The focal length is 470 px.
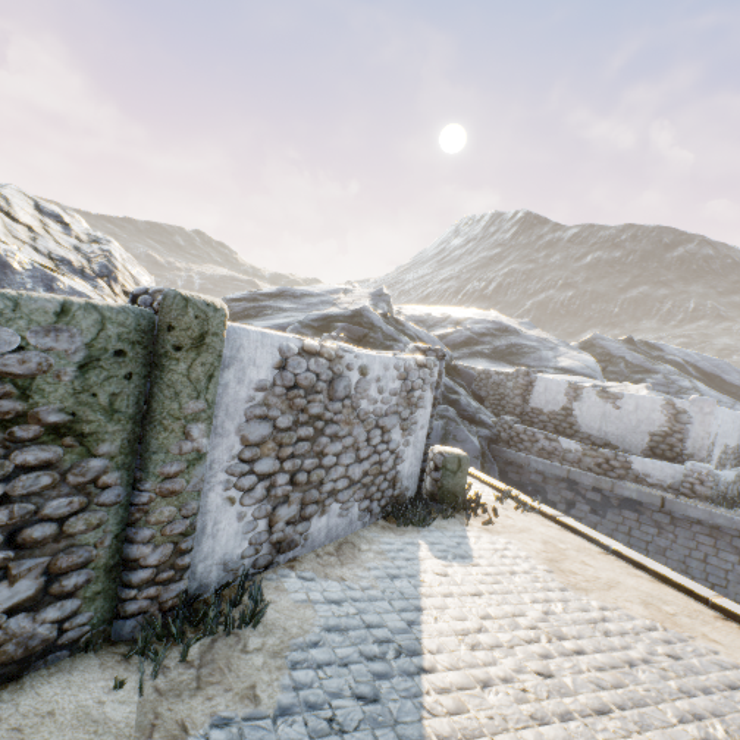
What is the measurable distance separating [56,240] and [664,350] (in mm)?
40296

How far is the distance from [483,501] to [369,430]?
458cm

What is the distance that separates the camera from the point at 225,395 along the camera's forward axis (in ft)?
16.0

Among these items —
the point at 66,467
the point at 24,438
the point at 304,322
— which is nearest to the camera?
the point at 24,438

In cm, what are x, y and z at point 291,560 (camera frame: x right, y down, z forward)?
(-107, 259, 632)

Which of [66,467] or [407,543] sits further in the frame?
[407,543]

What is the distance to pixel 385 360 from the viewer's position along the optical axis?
25.0 feet

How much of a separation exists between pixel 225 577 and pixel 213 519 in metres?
0.82

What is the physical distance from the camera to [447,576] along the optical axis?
6689 mm

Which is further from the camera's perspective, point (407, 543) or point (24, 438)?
point (407, 543)

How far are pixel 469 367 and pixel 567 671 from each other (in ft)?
58.9

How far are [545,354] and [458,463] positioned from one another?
23692mm

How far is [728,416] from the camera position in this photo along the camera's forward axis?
16.6m

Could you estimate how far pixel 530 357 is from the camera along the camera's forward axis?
30.4m

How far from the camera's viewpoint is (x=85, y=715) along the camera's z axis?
3385mm

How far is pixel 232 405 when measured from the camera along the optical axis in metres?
4.99

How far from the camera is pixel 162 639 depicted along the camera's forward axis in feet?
14.1

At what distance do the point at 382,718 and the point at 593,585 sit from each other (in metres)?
4.79

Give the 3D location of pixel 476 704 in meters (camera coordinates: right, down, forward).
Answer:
(0.96, 3.03, 4.26)

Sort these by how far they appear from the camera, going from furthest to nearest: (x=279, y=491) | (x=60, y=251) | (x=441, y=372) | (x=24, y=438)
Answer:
1. (x=60, y=251)
2. (x=441, y=372)
3. (x=279, y=491)
4. (x=24, y=438)

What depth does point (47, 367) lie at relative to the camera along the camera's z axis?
340 cm

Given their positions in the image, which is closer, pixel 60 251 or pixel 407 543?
pixel 407 543

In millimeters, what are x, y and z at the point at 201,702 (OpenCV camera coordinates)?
(-1347, 2663, 3694)
